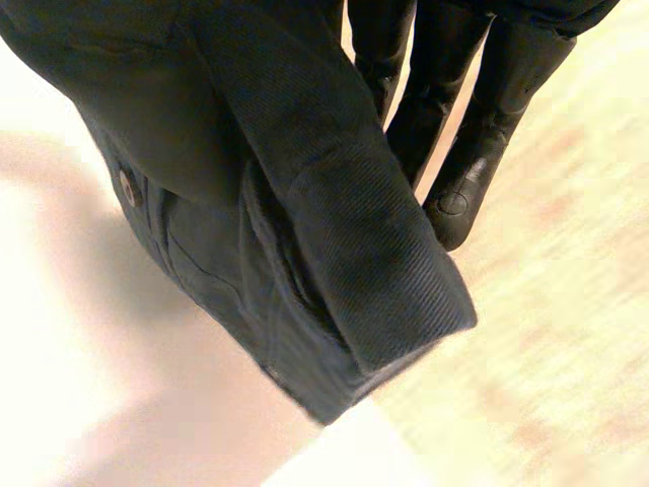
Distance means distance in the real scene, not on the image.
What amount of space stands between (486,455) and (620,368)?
0.662 ft

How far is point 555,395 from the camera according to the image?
51.0 centimetres

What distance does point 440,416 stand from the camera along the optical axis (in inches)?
22.06

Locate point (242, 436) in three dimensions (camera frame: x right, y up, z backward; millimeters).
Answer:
(-82, -208, -420)

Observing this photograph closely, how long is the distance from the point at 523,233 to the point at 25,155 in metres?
0.63

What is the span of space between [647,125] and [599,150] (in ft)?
0.19

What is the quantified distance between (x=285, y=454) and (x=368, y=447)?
0.15m

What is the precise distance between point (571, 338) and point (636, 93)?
0.32 m

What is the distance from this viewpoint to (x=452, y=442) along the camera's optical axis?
0.55 metres

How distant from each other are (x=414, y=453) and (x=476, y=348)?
0.18 meters

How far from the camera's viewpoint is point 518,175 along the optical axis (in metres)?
0.54

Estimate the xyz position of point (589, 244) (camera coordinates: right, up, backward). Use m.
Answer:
(0.343, -0.005, -0.505)

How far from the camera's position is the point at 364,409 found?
585 mm

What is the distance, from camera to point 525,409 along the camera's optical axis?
52.2 cm

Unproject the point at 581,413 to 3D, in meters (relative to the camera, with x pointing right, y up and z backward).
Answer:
(0.328, -0.218, -0.498)

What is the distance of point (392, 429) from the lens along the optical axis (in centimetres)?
58.3

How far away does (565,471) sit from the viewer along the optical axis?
1.644 feet

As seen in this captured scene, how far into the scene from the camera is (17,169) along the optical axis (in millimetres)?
446
